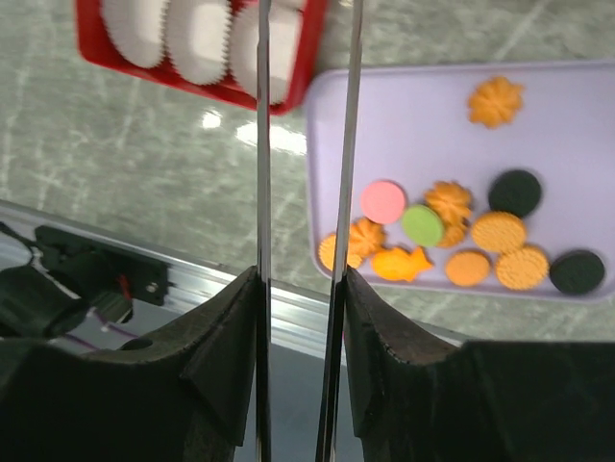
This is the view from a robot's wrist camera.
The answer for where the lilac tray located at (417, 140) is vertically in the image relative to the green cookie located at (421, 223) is up.
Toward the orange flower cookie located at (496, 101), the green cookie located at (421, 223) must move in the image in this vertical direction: up.
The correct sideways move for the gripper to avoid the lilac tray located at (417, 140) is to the left.
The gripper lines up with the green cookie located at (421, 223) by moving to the right.
